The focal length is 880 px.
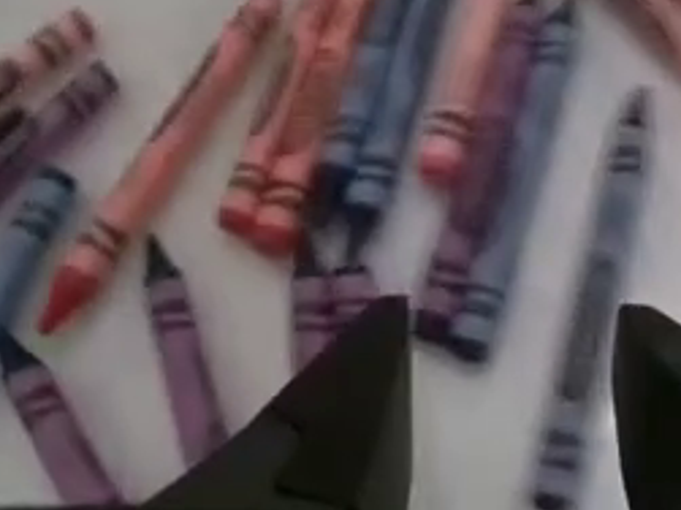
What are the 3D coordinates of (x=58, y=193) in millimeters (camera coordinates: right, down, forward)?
(-60, -13, 195)

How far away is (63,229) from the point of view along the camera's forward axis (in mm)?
197

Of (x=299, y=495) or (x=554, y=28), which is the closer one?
(x=299, y=495)

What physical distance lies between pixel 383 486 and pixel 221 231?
4.58 inches

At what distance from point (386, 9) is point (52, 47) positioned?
8.0 cm

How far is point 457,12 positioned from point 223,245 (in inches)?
3.04

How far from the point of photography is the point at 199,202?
0.20 m

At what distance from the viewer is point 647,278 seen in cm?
17.3

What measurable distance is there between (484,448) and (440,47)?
92 mm

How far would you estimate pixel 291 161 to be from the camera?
187mm

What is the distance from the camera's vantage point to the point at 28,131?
20.2cm

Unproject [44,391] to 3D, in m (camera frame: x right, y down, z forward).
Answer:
(-0.056, 0.026, 0.178)

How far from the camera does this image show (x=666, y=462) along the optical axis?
8.4cm

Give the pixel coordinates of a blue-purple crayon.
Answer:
[595, 299]

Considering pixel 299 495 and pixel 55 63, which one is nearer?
pixel 299 495

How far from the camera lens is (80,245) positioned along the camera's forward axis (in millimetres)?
188

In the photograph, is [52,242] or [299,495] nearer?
[299,495]

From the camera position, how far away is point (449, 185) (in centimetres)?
18.4
